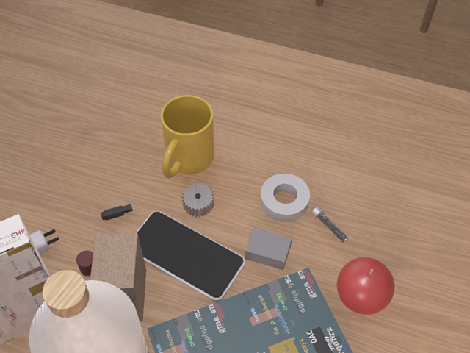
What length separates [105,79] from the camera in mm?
988

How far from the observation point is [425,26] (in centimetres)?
221.8

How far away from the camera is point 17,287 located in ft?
2.222

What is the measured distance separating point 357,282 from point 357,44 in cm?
160.4

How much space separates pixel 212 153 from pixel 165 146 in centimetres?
6.6

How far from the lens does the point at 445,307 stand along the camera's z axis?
0.784 m

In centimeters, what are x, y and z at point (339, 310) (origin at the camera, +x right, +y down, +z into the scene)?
(12.7, 16.2, 78.0)

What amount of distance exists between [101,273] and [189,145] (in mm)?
217

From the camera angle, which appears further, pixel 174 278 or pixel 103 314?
pixel 174 278

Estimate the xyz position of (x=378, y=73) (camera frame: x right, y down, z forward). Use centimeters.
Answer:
(22.3, -15.9, 100.1)

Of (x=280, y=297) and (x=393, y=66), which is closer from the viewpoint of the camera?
(x=280, y=297)

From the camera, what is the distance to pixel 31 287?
2.266 ft

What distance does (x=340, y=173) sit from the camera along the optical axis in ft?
2.935

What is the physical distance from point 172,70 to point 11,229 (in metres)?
0.442

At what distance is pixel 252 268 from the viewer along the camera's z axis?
0.811m

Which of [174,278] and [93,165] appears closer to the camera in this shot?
[174,278]

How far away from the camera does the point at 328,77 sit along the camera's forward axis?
39.21 inches

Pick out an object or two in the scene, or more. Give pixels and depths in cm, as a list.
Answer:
- plug (116, 212): 84.2 cm
- box (121, 265): 70.5 cm
